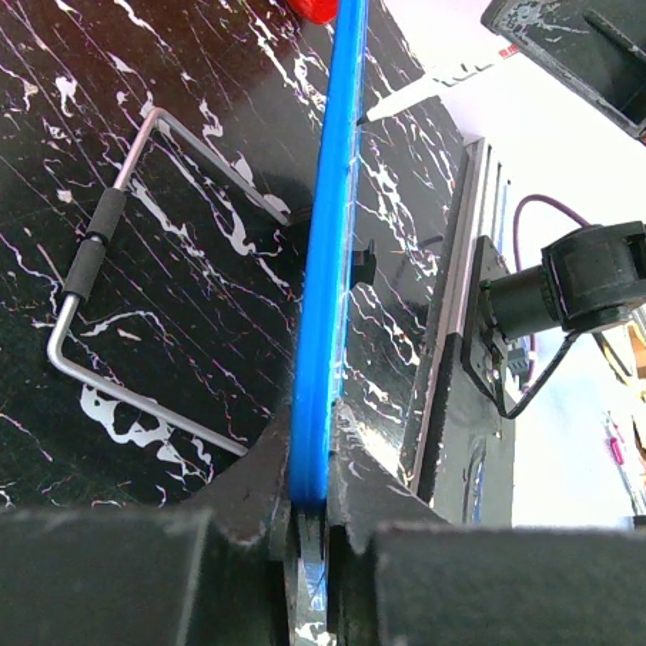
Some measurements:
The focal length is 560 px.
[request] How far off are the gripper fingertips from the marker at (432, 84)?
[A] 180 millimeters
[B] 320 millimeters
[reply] A
